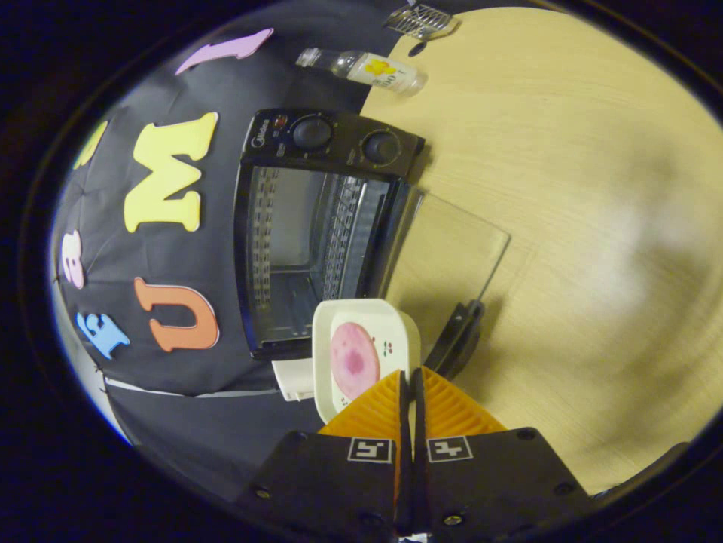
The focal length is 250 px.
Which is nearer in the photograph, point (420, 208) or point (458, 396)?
point (458, 396)

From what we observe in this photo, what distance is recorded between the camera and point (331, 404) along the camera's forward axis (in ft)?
0.768

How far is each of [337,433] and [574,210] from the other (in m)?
0.184

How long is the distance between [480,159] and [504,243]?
88mm

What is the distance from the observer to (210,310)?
58.6 cm

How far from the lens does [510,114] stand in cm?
12.9

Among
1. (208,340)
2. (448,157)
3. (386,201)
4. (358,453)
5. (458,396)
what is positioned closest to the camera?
(358,453)

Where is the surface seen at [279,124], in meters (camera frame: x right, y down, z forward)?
(-0.076, -0.137, 0.156)

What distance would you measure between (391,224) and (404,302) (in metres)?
0.101

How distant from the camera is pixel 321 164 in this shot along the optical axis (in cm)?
19.1

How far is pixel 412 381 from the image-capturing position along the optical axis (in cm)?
11.6

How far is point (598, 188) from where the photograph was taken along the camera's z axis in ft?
0.264

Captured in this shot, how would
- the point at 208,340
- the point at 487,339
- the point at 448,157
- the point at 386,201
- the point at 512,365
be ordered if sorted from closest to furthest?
1. the point at 512,365
2. the point at 487,339
3. the point at 448,157
4. the point at 386,201
5. the point at 208,340

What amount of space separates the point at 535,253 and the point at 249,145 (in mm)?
240

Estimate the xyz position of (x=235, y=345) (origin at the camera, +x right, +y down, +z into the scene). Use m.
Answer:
(-0.389, 0.241, 0.616)

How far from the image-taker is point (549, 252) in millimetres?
119

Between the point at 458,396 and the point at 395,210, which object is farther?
the point at 395,210

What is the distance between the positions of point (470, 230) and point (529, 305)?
0.086 m

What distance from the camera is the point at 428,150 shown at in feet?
0.750

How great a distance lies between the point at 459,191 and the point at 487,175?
1.33 inches

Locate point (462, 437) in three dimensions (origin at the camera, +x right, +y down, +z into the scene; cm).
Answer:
(2.9, 6.1, 5.4)

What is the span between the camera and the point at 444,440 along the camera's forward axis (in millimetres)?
55

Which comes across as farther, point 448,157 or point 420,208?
point 420,208
